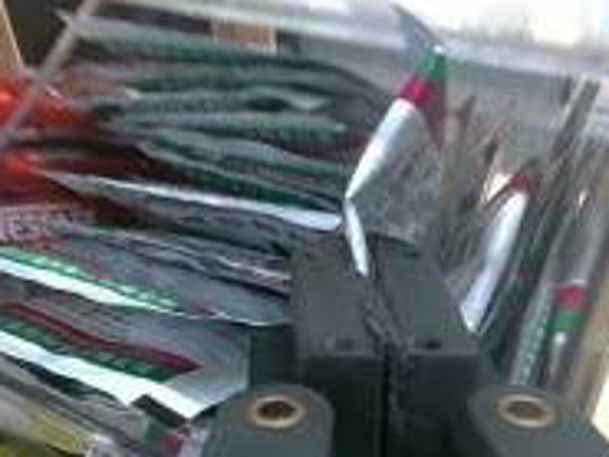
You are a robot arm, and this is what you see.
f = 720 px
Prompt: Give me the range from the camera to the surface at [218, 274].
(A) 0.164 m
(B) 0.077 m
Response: A

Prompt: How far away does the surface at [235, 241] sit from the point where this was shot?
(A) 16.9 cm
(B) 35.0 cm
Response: A

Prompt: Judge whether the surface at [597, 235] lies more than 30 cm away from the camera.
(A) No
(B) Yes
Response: A

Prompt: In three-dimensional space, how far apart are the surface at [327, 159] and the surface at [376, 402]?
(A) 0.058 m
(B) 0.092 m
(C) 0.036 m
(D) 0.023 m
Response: B

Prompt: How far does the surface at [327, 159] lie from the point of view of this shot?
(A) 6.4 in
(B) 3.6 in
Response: A

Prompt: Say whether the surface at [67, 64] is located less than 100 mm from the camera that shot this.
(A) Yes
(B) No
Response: B

